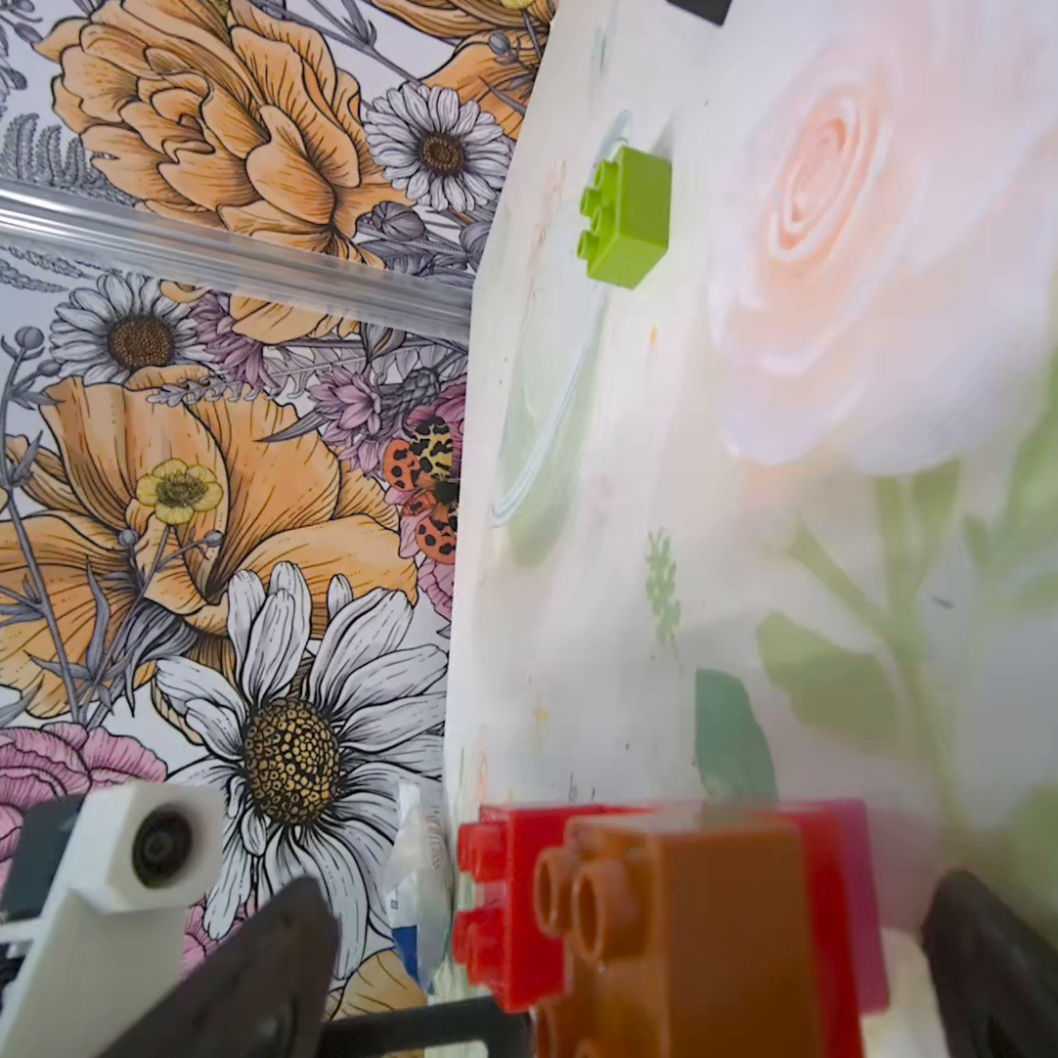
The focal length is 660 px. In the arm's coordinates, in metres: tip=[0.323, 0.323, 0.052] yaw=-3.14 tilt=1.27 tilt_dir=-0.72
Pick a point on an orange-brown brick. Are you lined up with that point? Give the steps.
Orange-brown brick: at (720, 971)
Going straight down, the gripper lands at: (891, 866)
Offset right in the image ≈ 0.024 m, ignoring height (the point only appears left of the landing spot because of the viewpoint)
Offset up in the image ≈ -0.001 m
Image right, in the arm's axes = (cos(yaw), sin(yaw)) = (cos(-3.14), sin(-3.14)) = (-1.000, -0.002)
Image up, in the arm's axes = (-sin(yaw), cos(yaw)) = (0.002, -1.000)
Move = offset right × image right + offset up × image up = 0.024 × (-1.000, -0.002) + (-0.001) × (0.002, -1.000) = (-0.024, 0.001) m
New position = tip + move = (0.323, 0.323) + (-0.024, 0.001) = (0.299, 0.324) m
Length of the move = √((-0.024)² + 0.001²) = 0.024 m
Lined up (within 0.02 m)? 0.024 ≥ 0.02, so no
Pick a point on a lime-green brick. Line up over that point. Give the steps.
Lime-green brick: at (629, 197)
Going straight down, the gripper lands at: (891, 866)
Offset right in the image ≈ -0.089 m
Offset up in the image ≈ 0.181 m
Image right, in the arm's axes = (cos(yaw), sin(yaw)) = (cos(-3.14), sin(-3.14)) = (-1.000, -0.002)
Image up, in the arm's axes = (-sin(yaw), cos(yaw)) = (0.002, -1.000)
Move = offset right × image right + offset up × image up = -0.089 × (-1.000, -0.002) + 0.181 × (0.002, -1.000) = (0.089, -0.181) m
New position = tip + move = (0.323, 0.323) + (0.089, -0.181) = (0.412, 0.142) m
Length of the move = √(0.089² + (-0.181)²) = 0.202 m
Lined up already (within 0.02 m)? 0.202 ≥ 0.02, so no
